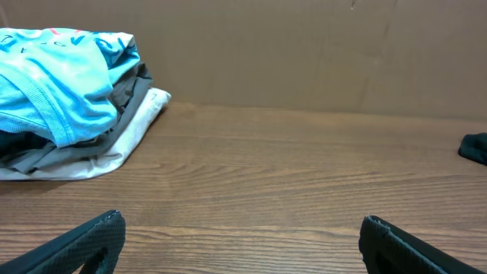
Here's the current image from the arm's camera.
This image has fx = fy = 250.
Measure the gap from the fingertips to the light blue printed garment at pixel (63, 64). Report lengths in mm. Tell me briefly.
The fingertips are 331mm from the light blue printed garment.
